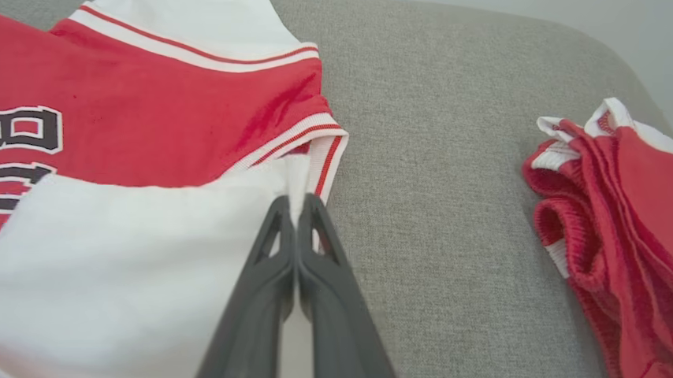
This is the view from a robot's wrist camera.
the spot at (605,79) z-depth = 13.3 inches
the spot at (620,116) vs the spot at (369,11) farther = the spot at (369,11)
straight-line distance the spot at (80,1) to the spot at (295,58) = 6.8 inches
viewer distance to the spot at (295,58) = 9.3 inches
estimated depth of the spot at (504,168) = 9.3 inches
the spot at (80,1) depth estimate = 10.5 inches
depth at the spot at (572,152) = 8.3 inches
